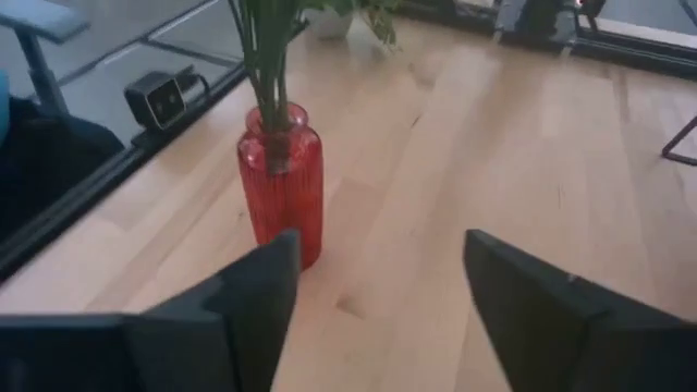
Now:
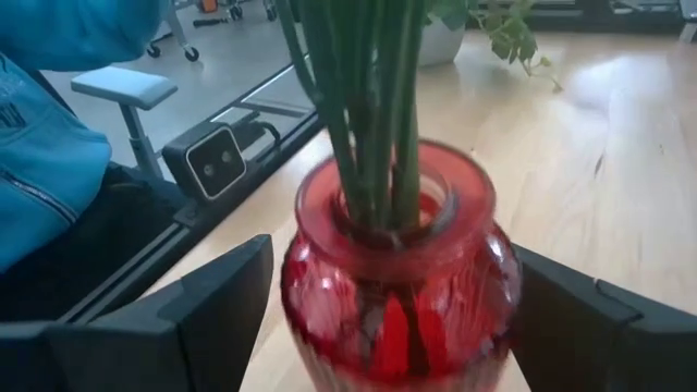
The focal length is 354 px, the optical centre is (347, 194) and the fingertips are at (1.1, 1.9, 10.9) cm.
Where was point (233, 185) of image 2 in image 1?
[178, 120]
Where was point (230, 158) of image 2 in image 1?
[175, 100]
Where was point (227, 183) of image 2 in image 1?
[171, 118]
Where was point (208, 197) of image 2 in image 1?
[160, 127]
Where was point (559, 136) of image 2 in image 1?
[402, 100]
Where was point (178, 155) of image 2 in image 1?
[138, 95]
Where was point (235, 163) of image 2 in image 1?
[178, 104]
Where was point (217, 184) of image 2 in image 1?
[164, 118]
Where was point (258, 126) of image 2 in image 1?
[194, 77]
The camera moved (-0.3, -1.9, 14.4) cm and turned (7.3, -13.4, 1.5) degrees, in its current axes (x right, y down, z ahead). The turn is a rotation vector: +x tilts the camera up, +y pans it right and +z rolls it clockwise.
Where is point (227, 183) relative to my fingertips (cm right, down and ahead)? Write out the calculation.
In image 1: (171, 118)
Lens distortion: small
Corrected for the turn = (171, 118) rotated by (-7.3, 13.4, -1.5) degrees = (266, 172)
Disparity in x = 266 - 227 = 39 px
Pixels from centre = 266 - 347 = -81 px
Depth = (focal length * move right - pixels from centre * move ahead) / disparity = (354 * (-0.3) - (-81) * 14.4) / 39 = (-106.2 - (-1166.4)) / 39 = 1060.2 / 39 = 27.2 cm
Right of the camera = (x - centre x) * depth / focal length = (227 - 347) * 27.2 / 354 = -9.2 cm
Down from the camera = (y - centre y) * depth / focal length = (183 - 194) * 27.2 / 354 = -0.8 cm
Offset = (right, down, depth) - fingertips = (-9.2, -0.8, 27.2) - (1.1, 1.9, 10.9) = (-10.3, -2.7, 16.3) cm
Would closing now pinch that exact spot? no
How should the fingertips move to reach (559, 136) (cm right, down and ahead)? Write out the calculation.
In image 1: (402, 100)
Lens distortion: small
Corrected for the turn = (402, 100) rotated by (-7.3, 13.4, -1.5) degrees = (487, 140)
Disparity in x = 487 - 559 = -72 px
Pixels from centre = 487 - 347 = 140 px
Depth = (focal length * move right - pixels from centre * move ahead) / disparity = (354 * (-0.3) - 140 * 14.4) / (-72) = (-106.2 - 2016) / (-72) = -2122.2 / (-72) = 29.5 cm
Right of the camera ≈ 17.8 cm
Down from the camera ≈ -4.9 cm
Offset = (right, down, depth) - fingertips = (17.8, -4.9, 29.5) - (1.1, 1.9, 10.9) = (16.7, -6.8, 18.6) cm
Would closing now pinch that exact spot? no
